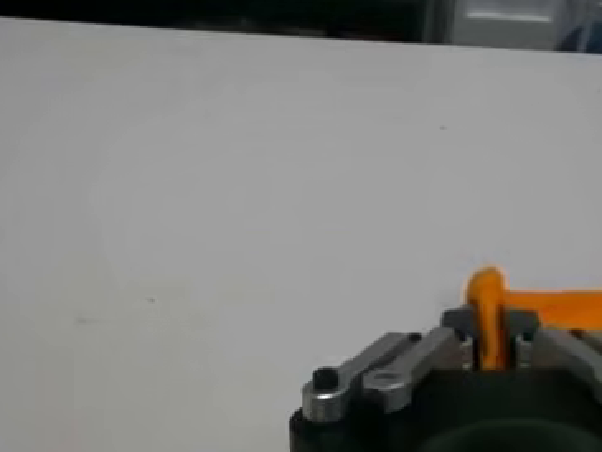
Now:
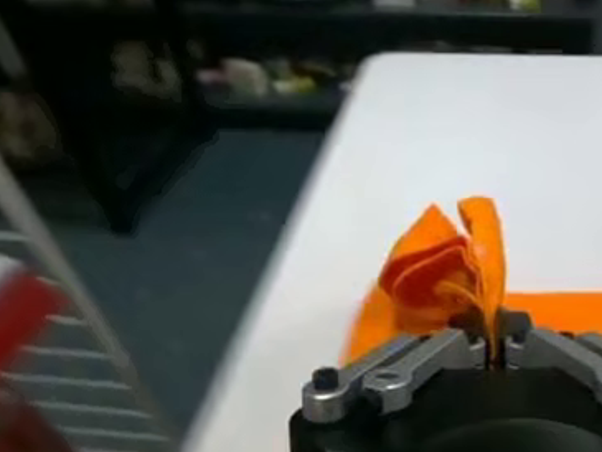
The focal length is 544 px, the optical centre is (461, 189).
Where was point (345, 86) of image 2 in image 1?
hidden
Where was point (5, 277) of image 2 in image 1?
out of view
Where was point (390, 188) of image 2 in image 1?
out of view
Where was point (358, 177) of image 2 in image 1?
out of view
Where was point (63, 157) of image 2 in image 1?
out of view
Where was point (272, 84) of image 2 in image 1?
hidden
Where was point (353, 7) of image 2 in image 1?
out of view
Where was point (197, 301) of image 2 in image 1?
out of view
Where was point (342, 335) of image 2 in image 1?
out of view
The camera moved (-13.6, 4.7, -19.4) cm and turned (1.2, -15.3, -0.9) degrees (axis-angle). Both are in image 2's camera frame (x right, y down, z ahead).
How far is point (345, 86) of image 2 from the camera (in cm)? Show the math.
Match in image 1: hidden, so can't triangulate
Depth by eye ≈ 198.0 cm
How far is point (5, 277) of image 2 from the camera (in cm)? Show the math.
Match in image 1: out of view, so can't triangulate
Depth by eye ≈ 39.8 cm
